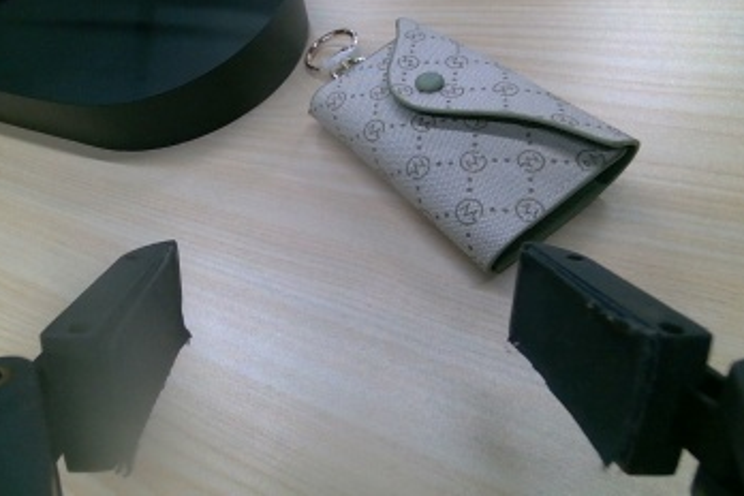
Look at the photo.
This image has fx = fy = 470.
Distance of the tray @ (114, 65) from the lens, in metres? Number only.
0.270
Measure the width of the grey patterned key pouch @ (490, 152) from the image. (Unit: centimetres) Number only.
6.1
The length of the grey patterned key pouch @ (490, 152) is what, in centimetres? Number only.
10.0
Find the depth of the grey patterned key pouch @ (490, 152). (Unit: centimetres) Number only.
15.4
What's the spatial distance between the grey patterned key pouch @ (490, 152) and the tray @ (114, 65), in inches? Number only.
8.7
